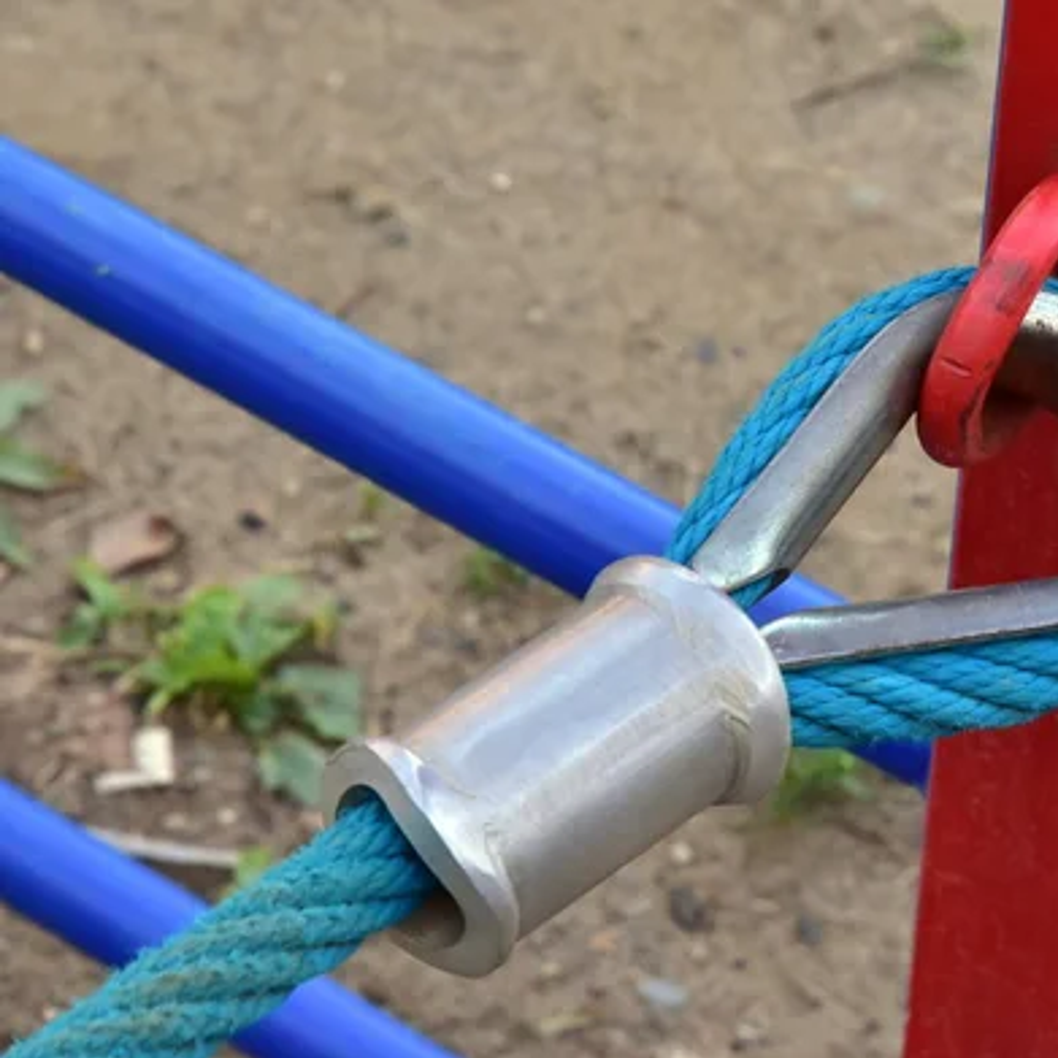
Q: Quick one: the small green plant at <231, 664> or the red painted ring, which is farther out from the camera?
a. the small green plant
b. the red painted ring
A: a.
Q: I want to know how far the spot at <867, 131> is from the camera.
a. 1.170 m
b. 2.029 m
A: a.
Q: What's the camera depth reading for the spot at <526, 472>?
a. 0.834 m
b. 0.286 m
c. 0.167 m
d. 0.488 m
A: d.
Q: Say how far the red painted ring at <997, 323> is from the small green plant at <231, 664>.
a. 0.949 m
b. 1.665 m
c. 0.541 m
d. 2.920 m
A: c.
